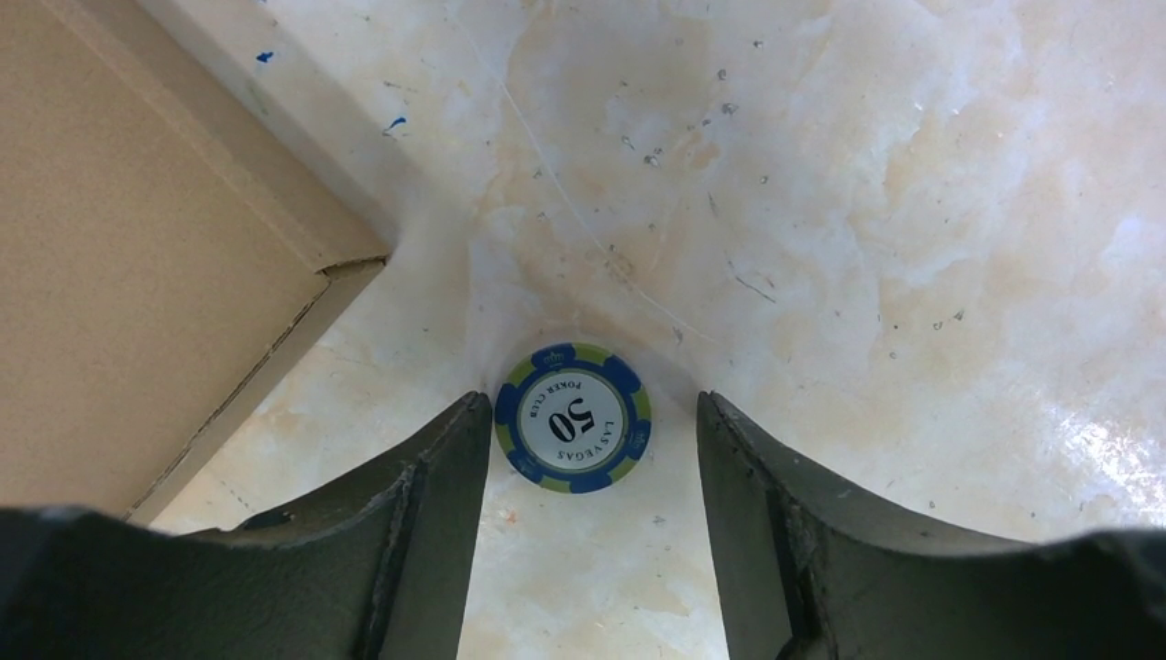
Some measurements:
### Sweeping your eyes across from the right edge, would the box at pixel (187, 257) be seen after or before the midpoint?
after

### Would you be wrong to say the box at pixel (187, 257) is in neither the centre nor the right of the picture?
no

